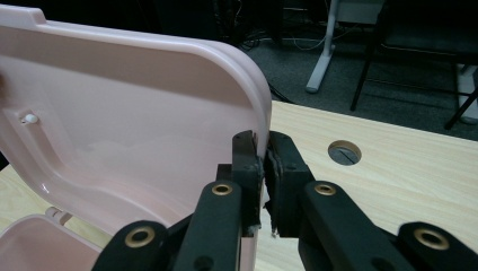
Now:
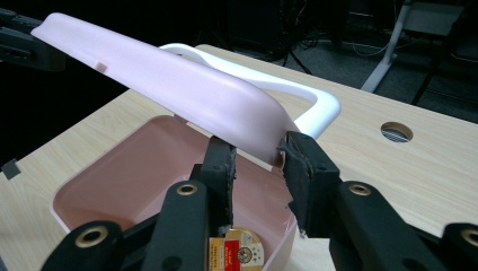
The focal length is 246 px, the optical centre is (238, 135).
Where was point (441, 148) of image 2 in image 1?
[391, 165]
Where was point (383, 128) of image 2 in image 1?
[330, 148]
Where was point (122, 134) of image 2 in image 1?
[22, 212]
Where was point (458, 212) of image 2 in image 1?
hidden
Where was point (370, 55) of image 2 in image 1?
[311, 49]
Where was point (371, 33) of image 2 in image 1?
[308, 26]
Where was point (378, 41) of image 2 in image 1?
[316, 33]
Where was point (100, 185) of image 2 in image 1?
out of view
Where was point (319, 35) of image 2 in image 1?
[260, 34]
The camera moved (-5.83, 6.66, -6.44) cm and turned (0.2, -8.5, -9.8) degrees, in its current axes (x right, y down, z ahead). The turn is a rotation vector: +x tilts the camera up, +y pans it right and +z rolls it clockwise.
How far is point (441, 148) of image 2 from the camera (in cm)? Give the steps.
In image 1: (391, 165)
Lens distortion: small
Corrected for the turn = (391, 165) rotated by (-0.2, 8.5, 9.8) degrees = (438, 201)
Shift in y = 201 - 148 = 53 px
Pixels from centre = 201 - 135 = 66 px
Depth = (focal length · move down - pixels from centre · move ahead) / shift = (246 · 6.66 - 66 · (-6.44)) / 53 = (1638.36 - (-425.04)) / 53 = 2063.4 / 53 = 38.9 cm
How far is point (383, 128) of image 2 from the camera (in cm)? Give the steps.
In image 1: (330, 148)
Lens distortion: small
Corrected for the turn = (330, 148) rotated by (-0.2, 8.5, 9.8) degrees = (370, 170)
Shift in y = 170 - 128 = 42 px
Pixels from centre = 170 - 135 = 35 px
Depth = (focal length · move down - pixels from centre · move ahead) / shift = (246 · 6.66 - 35 · (-6.44)) / 42 = (1638.36 - (-225.4)) / 42 = 1863.76 / 42 = 44.4 cm
